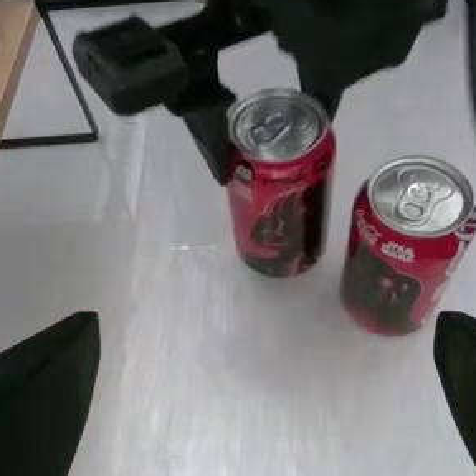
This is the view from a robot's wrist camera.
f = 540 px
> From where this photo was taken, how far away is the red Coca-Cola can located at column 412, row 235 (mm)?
The distance from the camera to the red Coca-Cola can located at column 412, row 235 is 272 millimeters.
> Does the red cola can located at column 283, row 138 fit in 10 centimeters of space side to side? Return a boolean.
true
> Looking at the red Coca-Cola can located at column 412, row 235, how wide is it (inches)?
The span of the red Coca-Cola can located at column 412, row 235 from edge to edge is 2.4 inches.
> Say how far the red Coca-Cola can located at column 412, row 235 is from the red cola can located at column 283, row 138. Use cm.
The Euclidean distance from the red Coca-Cola can located at column 412, row 235 to the red cola can located at column 283, row 138 measures 8.3 centimeters.
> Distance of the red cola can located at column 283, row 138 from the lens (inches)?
Looking through the camera, the red cola can located at column 283, row 138 is about 11.2 inches away.
